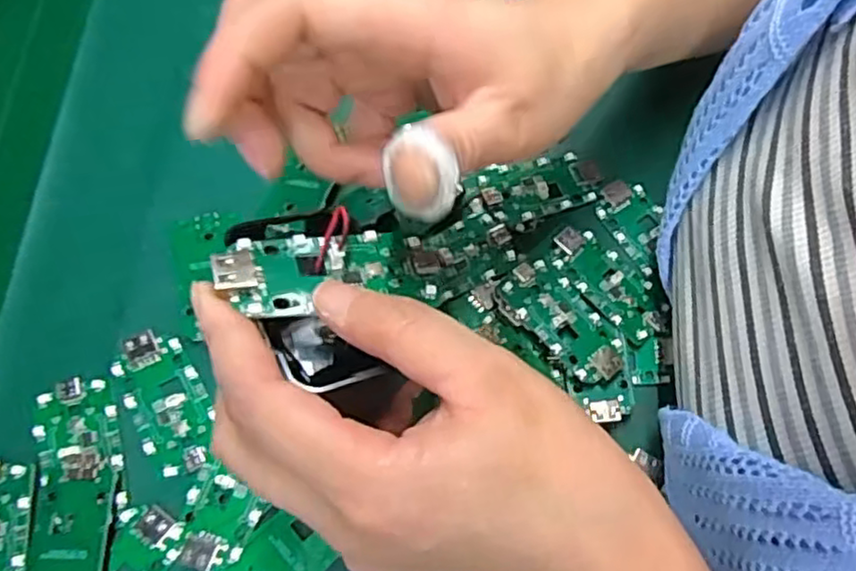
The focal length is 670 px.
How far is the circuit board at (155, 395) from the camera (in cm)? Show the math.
Edges: (137, 334), (197, 473)
Physical span ≈ 6.4 cm
Span in the image = √((197 - 137)² + (473 - 334)²) = 151 px
Depth = focal length × physical span / span in the image = 670 × 6.4 / 151 = 28.4 cm
